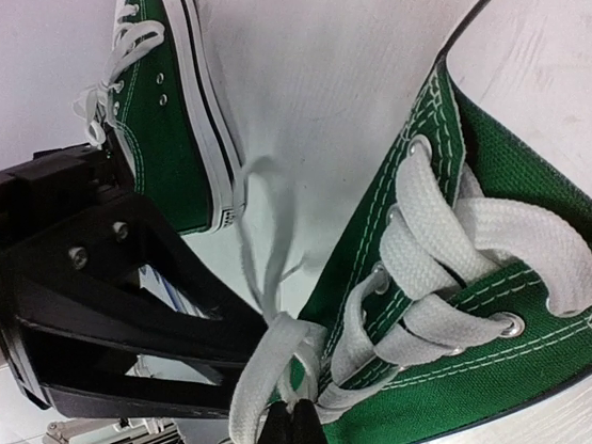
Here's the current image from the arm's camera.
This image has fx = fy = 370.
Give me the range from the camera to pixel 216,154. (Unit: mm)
222 mm
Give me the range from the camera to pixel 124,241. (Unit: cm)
11.9 cm
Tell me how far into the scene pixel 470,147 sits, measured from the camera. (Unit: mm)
69 mm
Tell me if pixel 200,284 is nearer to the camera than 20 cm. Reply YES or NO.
YES
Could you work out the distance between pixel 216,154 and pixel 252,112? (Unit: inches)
1.4 in
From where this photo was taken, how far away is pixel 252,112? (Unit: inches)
8.3 in
